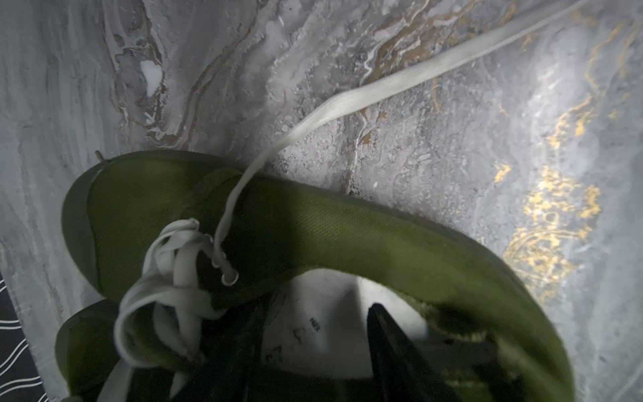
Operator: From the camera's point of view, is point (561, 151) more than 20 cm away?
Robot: No.
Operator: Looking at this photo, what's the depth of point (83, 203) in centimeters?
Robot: 13.5
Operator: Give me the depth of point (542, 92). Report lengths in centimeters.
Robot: 9.2
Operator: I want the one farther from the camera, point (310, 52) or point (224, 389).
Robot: point (310, 52)
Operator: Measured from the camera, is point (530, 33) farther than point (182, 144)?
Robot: No.
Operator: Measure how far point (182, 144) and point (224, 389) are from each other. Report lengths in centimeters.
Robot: 13.5
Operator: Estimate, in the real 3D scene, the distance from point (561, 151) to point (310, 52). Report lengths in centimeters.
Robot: 11.9
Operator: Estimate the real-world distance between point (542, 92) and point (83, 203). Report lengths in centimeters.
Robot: 24.0
